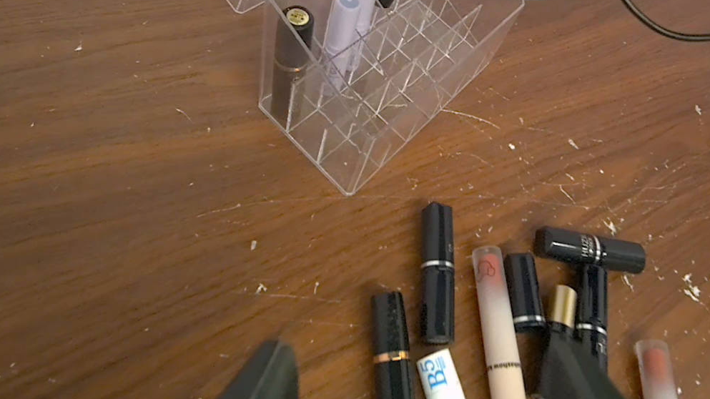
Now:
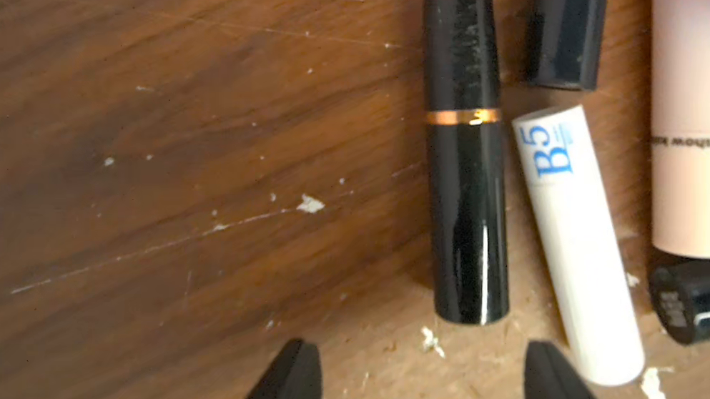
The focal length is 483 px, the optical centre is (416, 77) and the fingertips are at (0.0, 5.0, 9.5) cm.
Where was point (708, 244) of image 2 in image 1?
out of view
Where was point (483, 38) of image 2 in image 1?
[400, 316]
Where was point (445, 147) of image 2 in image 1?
[383, 374]
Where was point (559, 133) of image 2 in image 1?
[438, 362]
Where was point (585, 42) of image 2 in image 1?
[446, 315]
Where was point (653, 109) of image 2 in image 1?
[485, 353]
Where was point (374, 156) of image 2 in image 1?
[344, 390]
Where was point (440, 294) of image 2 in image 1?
out of view
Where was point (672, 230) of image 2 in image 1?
out of view
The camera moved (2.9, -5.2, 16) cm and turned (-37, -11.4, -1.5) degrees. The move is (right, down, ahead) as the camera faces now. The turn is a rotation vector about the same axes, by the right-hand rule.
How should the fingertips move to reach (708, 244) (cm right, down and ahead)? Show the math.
In image 1: out of view, so can't triangulate
Depth ≈ 12.9 cm
Right of the camera ≈ 7.8 cm
Down from the camera ≈ 4.1 cm
From the fingertips = (right, down, depth) - fingertips = (7.8, 4.1, 12.9) - (0.0, 5.0, 9.5) = (7.8, -0.9, 3.4) cm
Between the fingers? no
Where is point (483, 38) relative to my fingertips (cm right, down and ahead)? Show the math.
In image 1: (400, 316)
Lens distortion: small, but non-square pixels can throw off triangulation
Depth ≈ 12.2 cm
Right of the camera = (x - centre x) * depth / focal length = (483 - 416) * 12.2 / 483 = 1.7 cm
Down from the camera = (y - centre y) * depth / focal length = (38 - 77) * 12.2 / 483 = -1.0 cm
From the fingertips = (right, down, depth) - fingertips = (1.7, -1.0, 12.2) - (0.0, 5.0, 9.5) = (1.7, -6.0, 2.7) cm
Between the fingers? no
